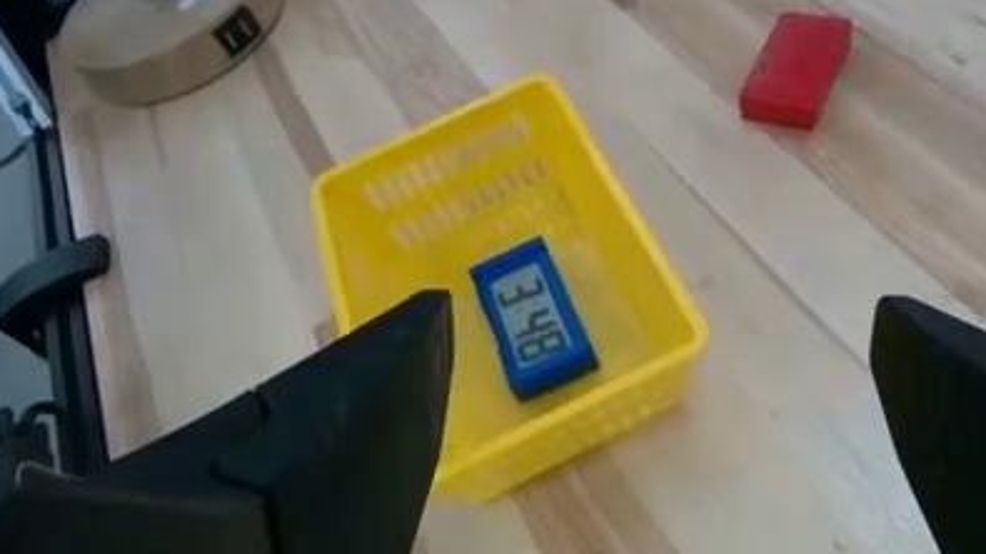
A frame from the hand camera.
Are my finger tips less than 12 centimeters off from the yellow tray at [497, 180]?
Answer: no
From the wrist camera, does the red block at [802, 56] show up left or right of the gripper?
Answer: right
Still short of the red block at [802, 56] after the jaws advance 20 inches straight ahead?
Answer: no
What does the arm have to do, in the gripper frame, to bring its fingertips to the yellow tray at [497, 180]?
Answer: 5.2 centimeters left / 6.9 centimeters down / 24.7 centimeters forward
